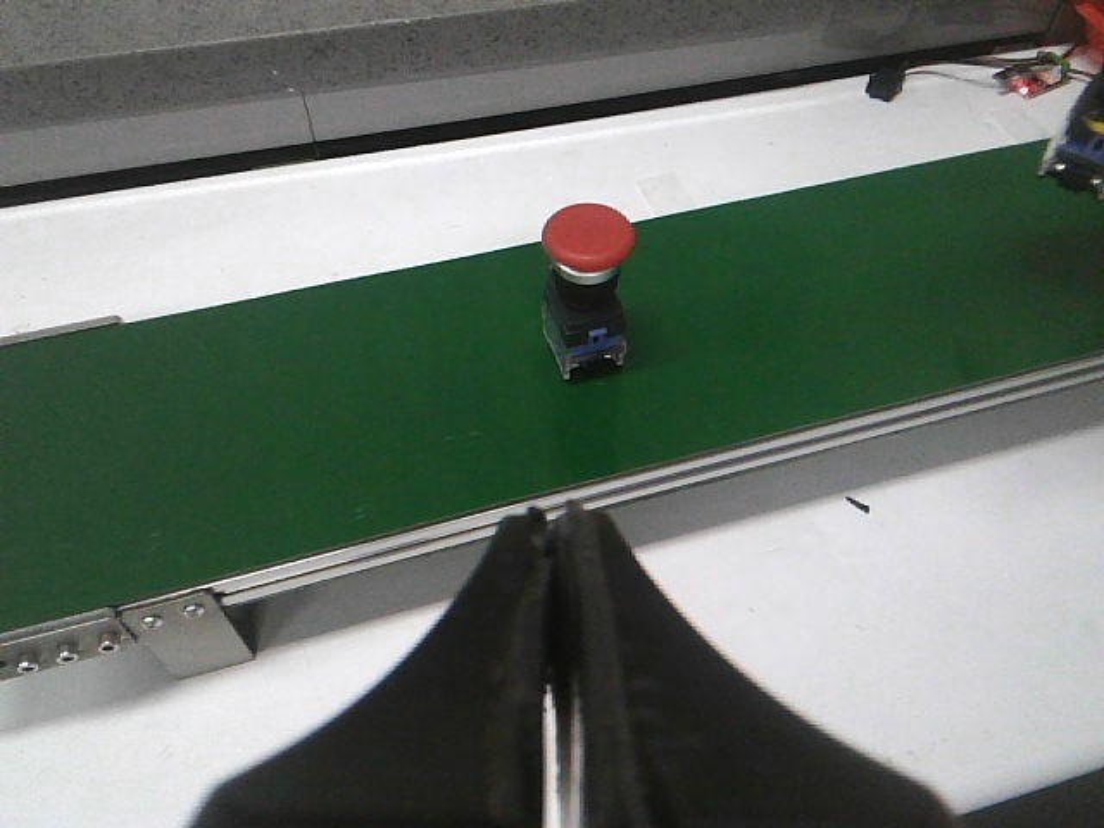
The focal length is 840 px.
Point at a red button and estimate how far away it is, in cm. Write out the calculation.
Pixel: (589, 237)
Edge pixels: (542, 238), (635, 238)
Size in pixels = 635 − 542 = 93 px
Actual size ≈ 3.6 cm
Distance = focal length × actual size / size in pixels = 840 × 3.6 / 93 = 32.5 cm
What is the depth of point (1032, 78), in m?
0.64
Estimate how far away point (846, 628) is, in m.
0.38
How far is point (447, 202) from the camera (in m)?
0.56
